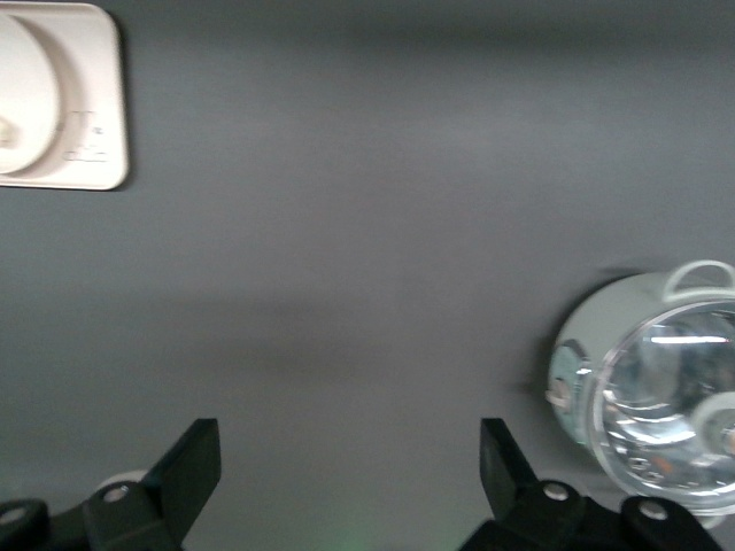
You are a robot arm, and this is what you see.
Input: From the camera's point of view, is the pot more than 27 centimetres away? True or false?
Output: true
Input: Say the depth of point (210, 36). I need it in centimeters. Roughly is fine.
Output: 54 centimetres
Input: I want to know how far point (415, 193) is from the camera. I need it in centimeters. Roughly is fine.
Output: 56 centimetres
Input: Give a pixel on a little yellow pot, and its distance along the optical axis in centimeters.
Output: not in the image
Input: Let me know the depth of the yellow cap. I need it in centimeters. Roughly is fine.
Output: not in frame
